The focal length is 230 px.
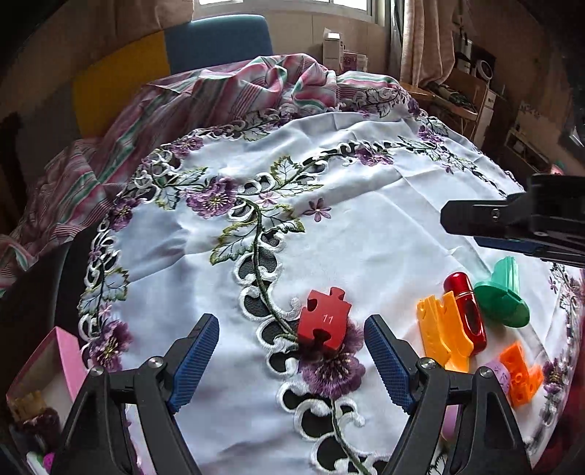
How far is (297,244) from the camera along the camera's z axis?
202 mm

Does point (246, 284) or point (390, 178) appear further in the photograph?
point (390, 178)

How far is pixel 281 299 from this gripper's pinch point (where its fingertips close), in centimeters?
4.0

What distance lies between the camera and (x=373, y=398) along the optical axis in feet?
0.398

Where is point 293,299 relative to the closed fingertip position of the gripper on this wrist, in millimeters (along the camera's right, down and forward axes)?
(2, -2, 40)

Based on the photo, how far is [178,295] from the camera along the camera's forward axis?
170 mm

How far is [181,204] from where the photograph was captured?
24.0 cm

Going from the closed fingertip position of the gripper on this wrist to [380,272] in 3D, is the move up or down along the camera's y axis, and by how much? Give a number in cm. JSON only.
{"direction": "up", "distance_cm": 2.0}

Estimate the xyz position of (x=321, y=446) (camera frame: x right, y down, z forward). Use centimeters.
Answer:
(1.9, 12.0, 10.2)

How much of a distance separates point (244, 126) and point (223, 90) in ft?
0.315

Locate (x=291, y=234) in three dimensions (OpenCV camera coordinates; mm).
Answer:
(0, -20, 209)

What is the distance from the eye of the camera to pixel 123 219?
0.754ft

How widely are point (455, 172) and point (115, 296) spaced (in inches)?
19.55

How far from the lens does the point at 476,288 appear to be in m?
0.143

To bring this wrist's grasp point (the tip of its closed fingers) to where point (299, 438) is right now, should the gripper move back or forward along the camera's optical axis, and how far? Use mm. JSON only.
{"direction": "back", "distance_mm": 24}

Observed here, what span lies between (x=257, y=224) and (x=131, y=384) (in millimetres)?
179

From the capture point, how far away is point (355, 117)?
0.344 metres

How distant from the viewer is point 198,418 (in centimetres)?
11.2

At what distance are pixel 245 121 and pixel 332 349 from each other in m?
0.388

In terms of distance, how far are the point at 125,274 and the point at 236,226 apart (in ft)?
0.415

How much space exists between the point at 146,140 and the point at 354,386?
54.9cm

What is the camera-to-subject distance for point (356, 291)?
0.566 ft

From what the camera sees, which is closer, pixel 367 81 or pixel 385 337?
pixel 385 337

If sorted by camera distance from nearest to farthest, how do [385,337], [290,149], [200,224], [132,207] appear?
[385,337], [200,224], [132,207], [290,149]

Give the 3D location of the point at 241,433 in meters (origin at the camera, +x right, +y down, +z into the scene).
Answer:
(-0.031, 0.113, 0.107)

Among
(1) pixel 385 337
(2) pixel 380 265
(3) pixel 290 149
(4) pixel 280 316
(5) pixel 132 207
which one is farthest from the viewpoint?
(3) pixel 290 149
